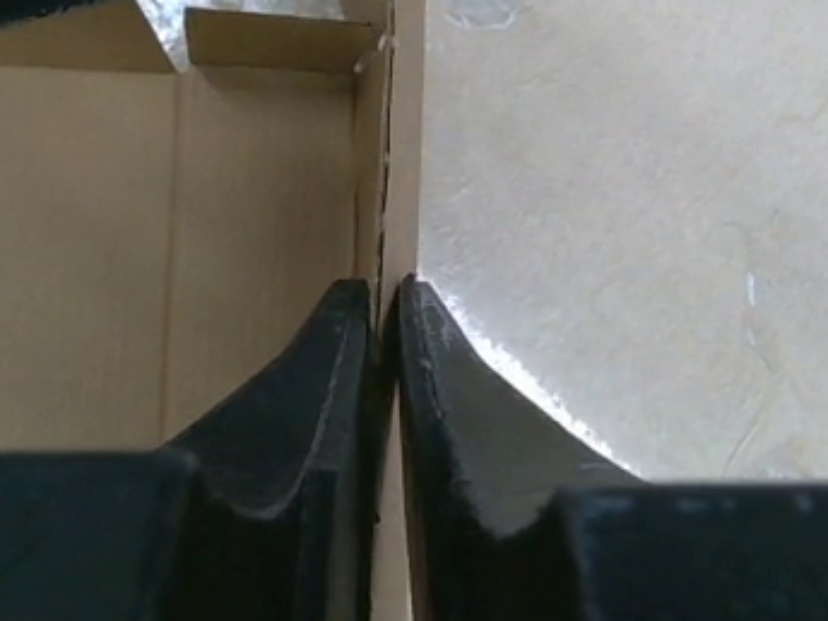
The distance from the fingertips to the cardboard at <37, 237> is 0.14 m.
